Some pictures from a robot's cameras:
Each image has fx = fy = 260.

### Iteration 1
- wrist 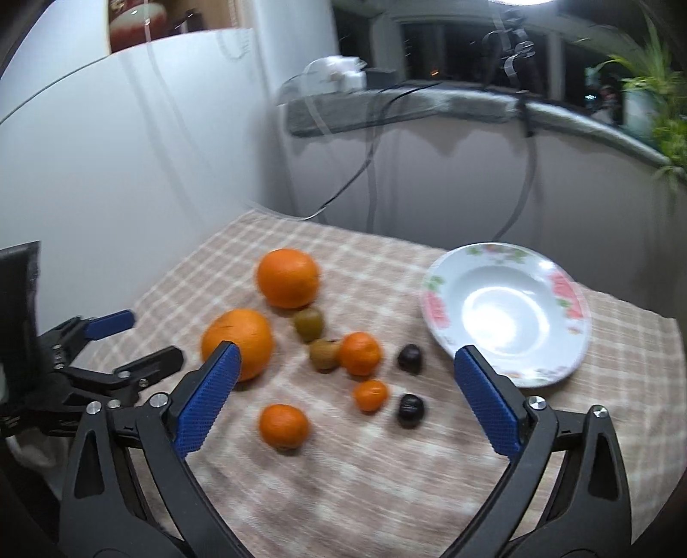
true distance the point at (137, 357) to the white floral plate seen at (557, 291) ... 496 mm.
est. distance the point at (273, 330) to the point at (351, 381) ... 103 mm.

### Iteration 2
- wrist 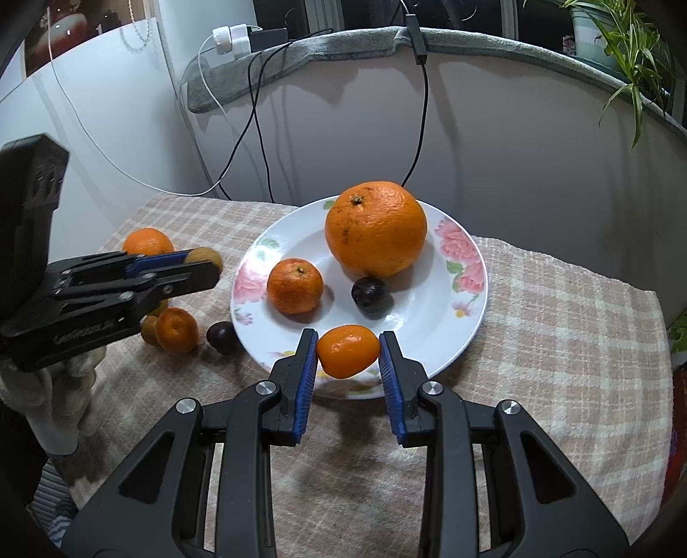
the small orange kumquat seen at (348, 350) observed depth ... 106 mm.
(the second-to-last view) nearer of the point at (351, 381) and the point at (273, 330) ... The point at (351, 381).
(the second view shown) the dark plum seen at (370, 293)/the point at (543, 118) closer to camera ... The dark plum seen at (370, 293).

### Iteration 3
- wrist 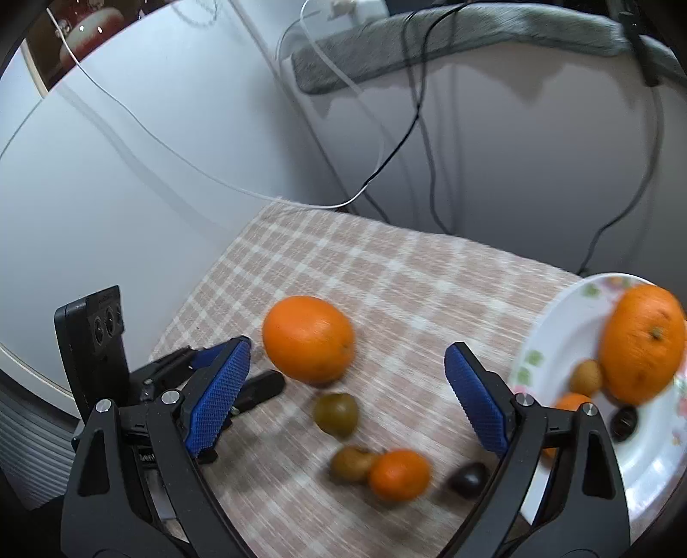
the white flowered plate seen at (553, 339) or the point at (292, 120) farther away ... The point at (292, 120).

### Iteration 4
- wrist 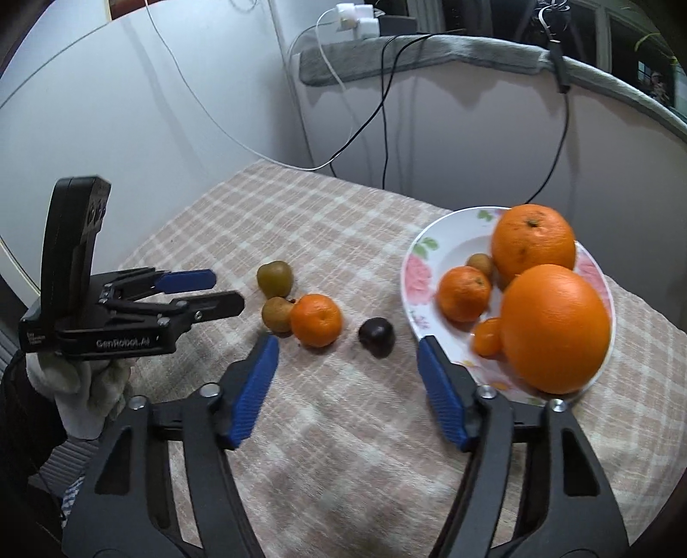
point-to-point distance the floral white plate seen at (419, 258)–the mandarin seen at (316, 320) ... 87 mm.

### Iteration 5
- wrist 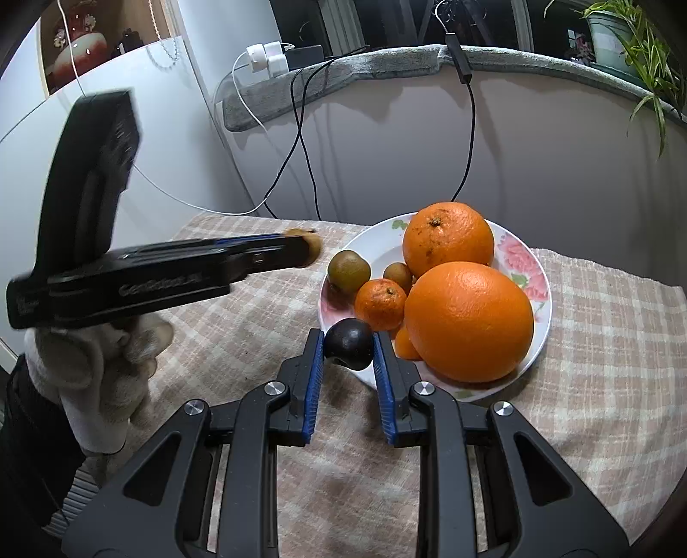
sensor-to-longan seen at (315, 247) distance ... 161 mm.
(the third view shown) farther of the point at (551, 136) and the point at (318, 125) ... The point at (318, 125).
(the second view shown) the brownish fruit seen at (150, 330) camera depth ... 173 mm.
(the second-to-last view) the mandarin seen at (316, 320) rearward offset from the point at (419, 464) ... 51 mm.
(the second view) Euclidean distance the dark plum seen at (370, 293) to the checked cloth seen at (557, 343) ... 148 mm.
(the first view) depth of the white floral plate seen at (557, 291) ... 214 mm.
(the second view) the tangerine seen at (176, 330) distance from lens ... 164 mm.
